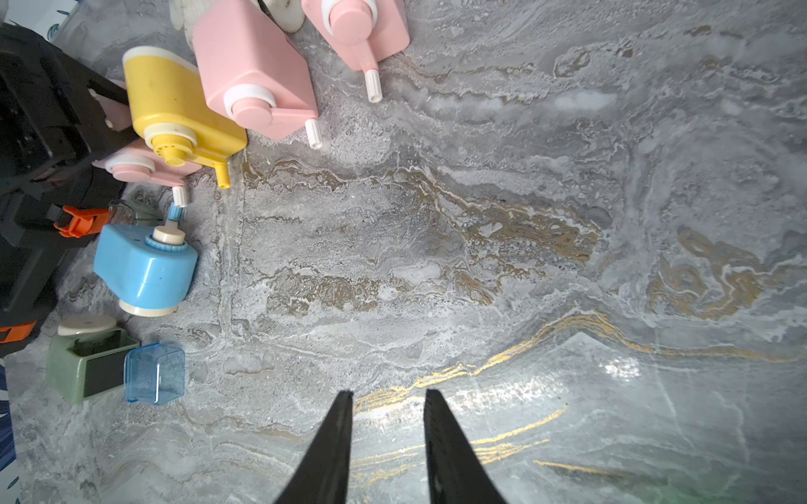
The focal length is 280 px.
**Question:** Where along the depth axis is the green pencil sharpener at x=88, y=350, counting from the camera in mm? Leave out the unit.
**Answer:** 318

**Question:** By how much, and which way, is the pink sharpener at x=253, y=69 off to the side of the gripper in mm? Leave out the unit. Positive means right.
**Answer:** -95

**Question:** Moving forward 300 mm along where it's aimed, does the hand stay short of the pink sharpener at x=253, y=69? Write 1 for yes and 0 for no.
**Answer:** 0

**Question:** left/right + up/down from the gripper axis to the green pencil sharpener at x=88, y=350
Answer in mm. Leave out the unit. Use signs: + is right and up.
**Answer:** (-343, -152)

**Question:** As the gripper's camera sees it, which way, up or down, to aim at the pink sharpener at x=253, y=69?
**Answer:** up

